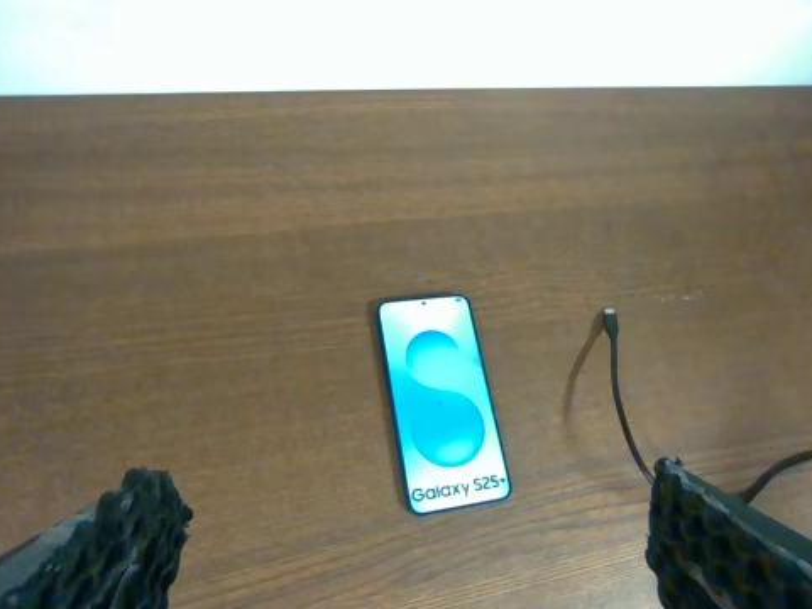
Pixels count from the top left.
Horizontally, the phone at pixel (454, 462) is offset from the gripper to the right.
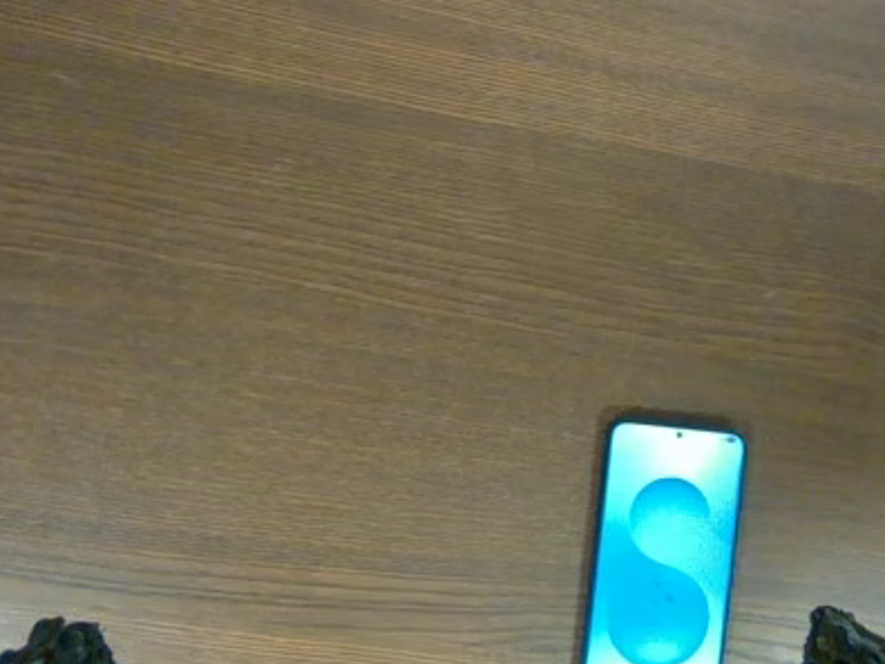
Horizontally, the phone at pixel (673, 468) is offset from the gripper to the right.
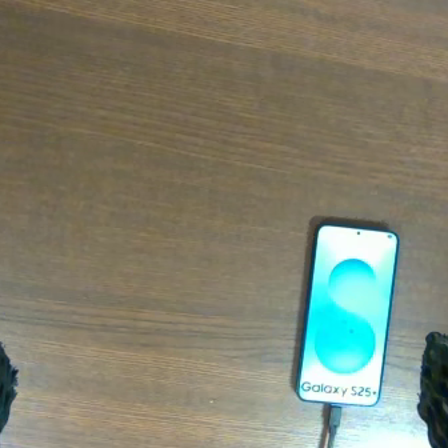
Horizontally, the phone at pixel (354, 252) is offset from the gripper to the right.
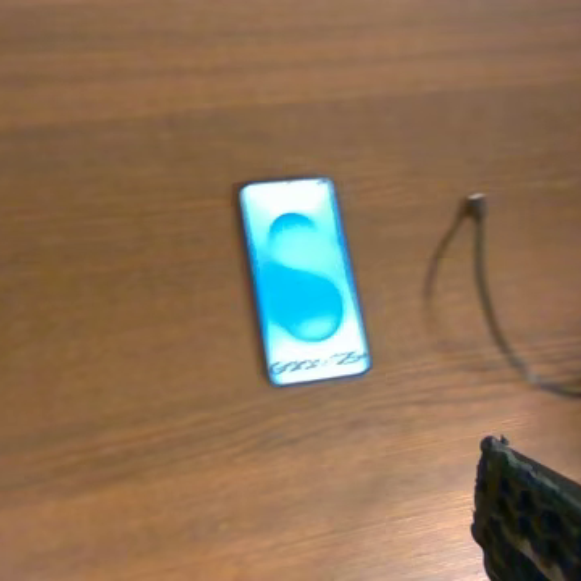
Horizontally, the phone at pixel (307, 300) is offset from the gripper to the right.
